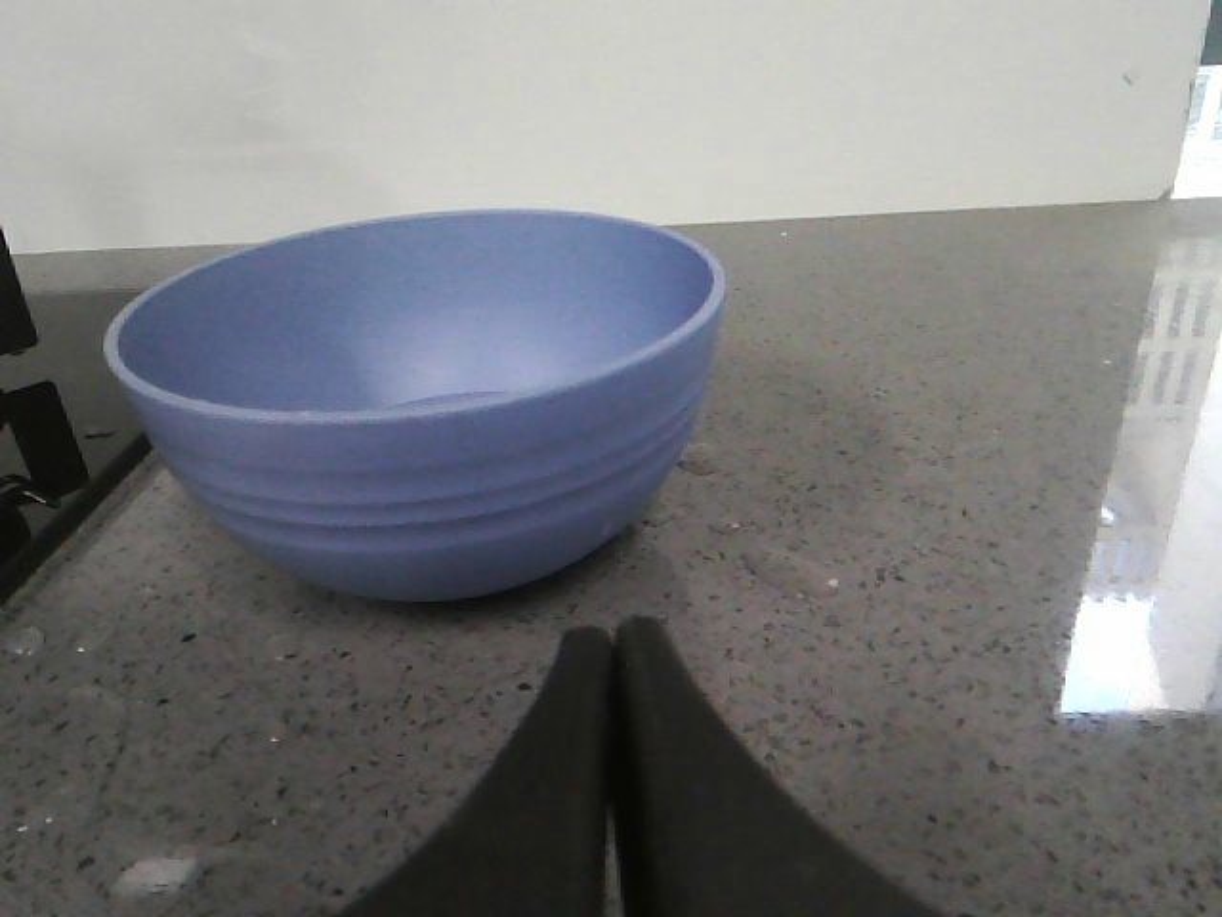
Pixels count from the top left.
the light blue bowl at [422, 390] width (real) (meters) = 0.12
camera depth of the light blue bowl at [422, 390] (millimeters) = 312
